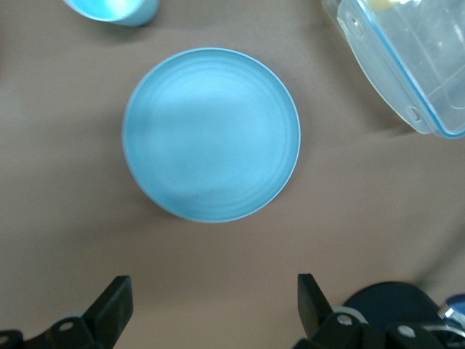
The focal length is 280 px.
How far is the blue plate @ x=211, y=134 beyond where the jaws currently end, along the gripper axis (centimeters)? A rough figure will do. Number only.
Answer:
18
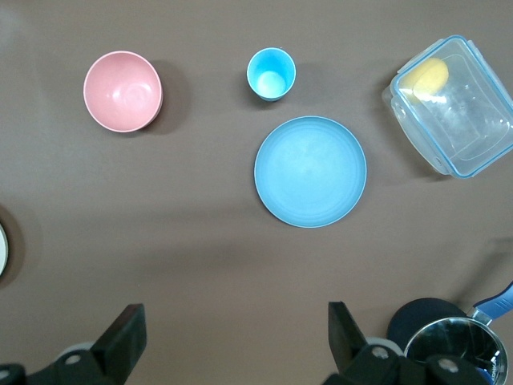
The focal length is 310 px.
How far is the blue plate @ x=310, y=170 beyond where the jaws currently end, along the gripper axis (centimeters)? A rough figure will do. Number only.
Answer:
41
